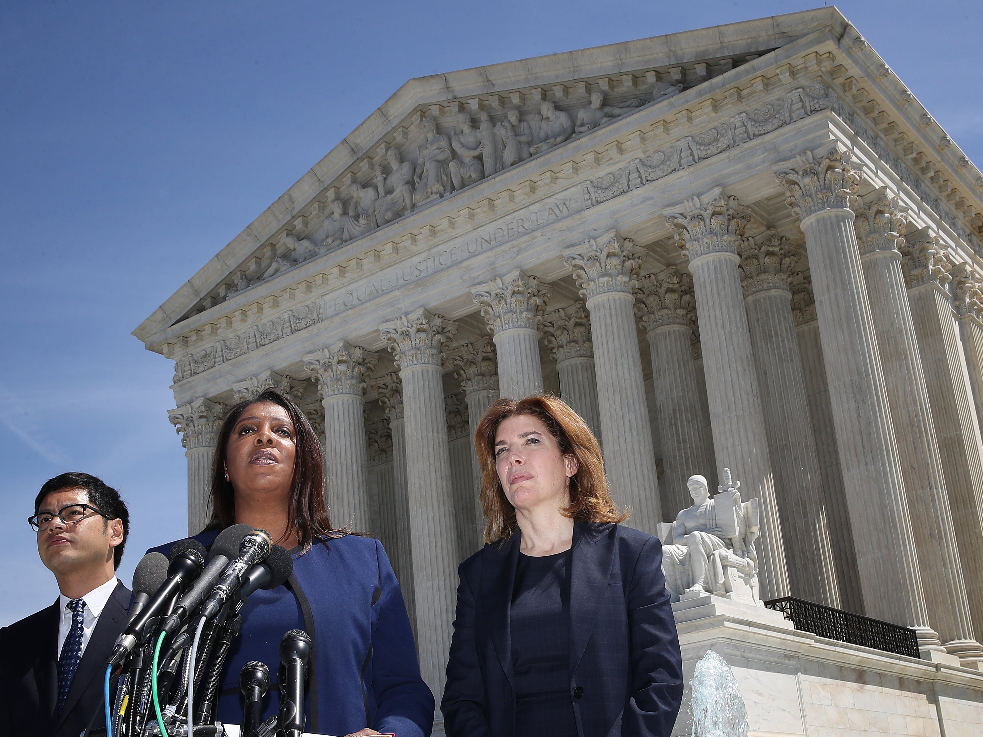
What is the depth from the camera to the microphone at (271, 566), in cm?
384.0
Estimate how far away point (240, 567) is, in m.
3.51
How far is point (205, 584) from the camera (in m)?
3.44
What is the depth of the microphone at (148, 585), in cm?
349.4
